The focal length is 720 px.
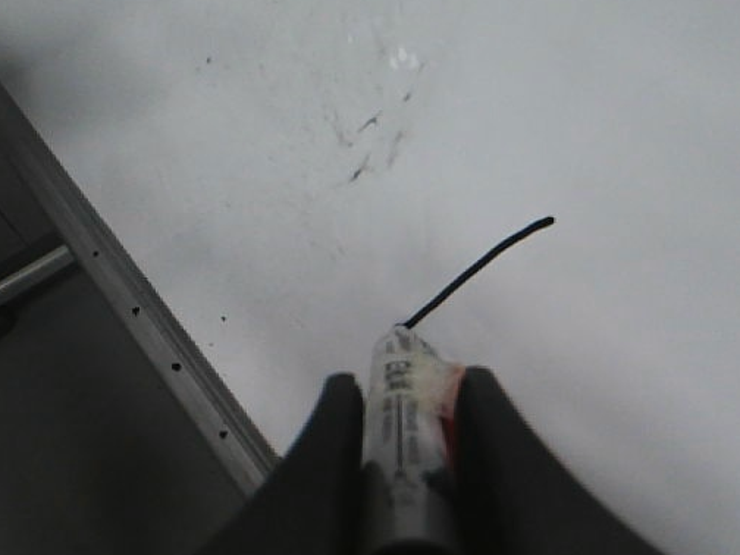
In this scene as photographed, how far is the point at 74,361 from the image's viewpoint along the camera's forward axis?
122.1cm

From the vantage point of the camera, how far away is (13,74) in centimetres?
33.2

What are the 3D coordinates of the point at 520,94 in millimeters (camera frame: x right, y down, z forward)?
(41, -50, 191)

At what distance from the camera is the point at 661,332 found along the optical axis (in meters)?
0.17

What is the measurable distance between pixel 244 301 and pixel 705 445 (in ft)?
0.50

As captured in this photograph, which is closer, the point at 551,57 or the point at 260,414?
the point at 551,57

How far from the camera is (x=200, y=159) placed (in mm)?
263

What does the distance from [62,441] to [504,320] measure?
1115 millimetres

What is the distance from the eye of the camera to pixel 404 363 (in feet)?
0.39

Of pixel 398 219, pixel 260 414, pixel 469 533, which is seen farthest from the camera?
pixel 260 414

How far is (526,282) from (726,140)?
2.39 inches

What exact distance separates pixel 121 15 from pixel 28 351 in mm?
1081

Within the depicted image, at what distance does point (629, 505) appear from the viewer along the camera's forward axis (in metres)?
0.18

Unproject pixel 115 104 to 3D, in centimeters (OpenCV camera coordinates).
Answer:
(-10.1, -6.9, 29.1)

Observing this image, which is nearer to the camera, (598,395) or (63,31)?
(598,395)

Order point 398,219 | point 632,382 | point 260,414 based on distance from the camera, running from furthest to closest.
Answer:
1. point 260,414
2. point 398,219
3. point 632,382

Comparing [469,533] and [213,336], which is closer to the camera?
[469,533]

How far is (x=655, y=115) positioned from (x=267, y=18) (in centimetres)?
13.5

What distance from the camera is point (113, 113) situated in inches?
11.48

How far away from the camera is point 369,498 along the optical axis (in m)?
0.09

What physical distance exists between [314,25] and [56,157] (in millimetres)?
147

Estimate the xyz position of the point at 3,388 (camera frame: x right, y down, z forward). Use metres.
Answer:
(-0.585, 0.175, 1.212)

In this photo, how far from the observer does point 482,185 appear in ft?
0.65
